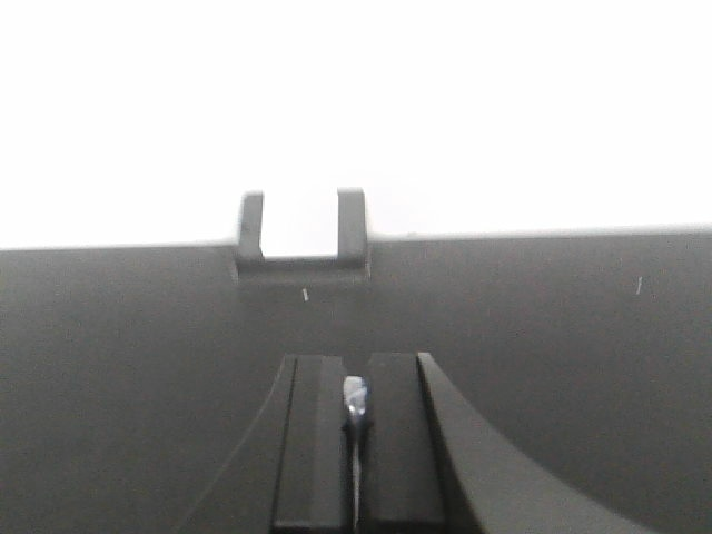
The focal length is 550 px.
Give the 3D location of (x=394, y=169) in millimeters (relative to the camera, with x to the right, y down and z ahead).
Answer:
(45, -94, 644)

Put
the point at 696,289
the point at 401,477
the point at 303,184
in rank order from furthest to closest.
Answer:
the point at 303,184, the point at 696,289, the point at 401,477

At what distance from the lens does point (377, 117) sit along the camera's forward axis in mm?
614

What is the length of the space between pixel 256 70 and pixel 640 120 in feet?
1.385

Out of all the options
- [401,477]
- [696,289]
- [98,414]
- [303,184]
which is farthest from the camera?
[303,184]

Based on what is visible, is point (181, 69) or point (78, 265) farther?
point (78, 265)

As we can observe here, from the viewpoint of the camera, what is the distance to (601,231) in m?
0.675

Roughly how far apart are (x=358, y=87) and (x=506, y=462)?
1.835ft

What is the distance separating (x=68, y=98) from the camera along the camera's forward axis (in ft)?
2.007

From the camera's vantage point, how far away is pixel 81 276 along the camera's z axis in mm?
640

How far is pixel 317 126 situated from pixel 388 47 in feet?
0.377

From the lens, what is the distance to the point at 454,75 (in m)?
0.590

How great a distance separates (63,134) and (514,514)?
2.248 feet

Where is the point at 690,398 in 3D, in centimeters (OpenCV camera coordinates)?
(25.9, 11.6, 42.9)

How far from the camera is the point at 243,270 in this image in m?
0.616

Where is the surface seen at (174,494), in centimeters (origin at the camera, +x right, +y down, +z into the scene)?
(-12.1, 16.4, 37.1)

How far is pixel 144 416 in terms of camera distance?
43.6cm

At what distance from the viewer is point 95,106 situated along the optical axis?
615 mm

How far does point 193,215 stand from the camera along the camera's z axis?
2.225ft

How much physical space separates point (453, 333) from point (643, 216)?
0.317 meters

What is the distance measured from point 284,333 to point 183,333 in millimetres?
99

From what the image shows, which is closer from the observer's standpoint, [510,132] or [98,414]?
[98,414]

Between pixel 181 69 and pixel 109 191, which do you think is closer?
pixel 181 69
